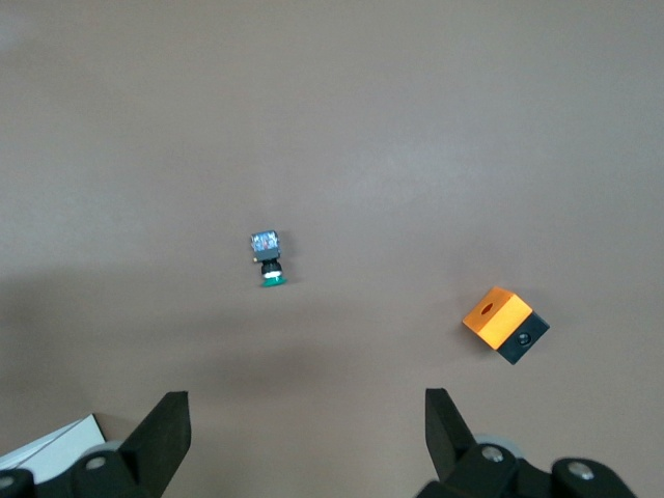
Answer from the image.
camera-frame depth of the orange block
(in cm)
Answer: about 52.3 centimetres
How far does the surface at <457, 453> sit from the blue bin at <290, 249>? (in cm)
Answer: No blue bin in view, so I can't say.
